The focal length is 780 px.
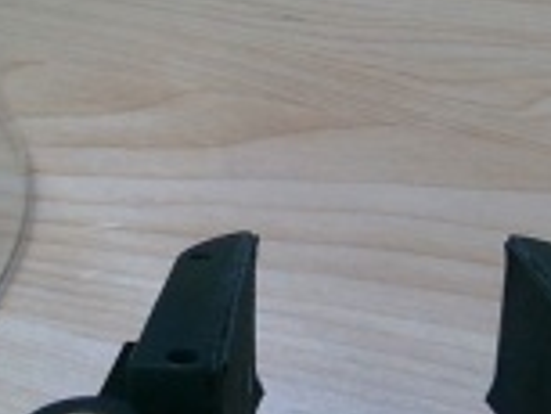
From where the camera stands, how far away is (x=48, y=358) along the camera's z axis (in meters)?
0.166

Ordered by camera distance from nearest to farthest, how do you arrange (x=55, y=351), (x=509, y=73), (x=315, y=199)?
(x=55, y=351), (x=315, y=199), (x=509, y=73)

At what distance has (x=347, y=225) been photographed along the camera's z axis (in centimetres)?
18.7

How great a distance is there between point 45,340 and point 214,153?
0.217 ft

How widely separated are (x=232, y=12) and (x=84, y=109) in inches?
2.35

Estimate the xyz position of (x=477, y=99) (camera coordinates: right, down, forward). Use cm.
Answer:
(5.6, -3.0, 21.6)

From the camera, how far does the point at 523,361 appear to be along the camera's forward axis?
0.091m

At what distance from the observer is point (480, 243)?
0.593 ft

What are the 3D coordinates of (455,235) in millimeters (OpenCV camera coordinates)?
(43, 7, 183)

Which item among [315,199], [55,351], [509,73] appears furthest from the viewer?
[509,73]

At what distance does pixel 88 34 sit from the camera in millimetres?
247

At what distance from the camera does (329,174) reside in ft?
0.653

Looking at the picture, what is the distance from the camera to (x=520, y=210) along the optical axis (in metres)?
0.187

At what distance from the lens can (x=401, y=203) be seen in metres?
0.190

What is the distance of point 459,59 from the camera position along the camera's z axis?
228 mm

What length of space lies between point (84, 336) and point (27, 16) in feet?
0.425

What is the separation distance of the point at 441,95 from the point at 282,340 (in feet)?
0.298

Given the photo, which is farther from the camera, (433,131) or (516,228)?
(433,131)

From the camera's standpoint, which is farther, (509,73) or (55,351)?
(509,73)

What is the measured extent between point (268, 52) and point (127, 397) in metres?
0.176

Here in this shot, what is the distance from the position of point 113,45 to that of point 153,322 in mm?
176

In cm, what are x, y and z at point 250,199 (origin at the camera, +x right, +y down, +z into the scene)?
(-0.6, -0.2, 19.5)
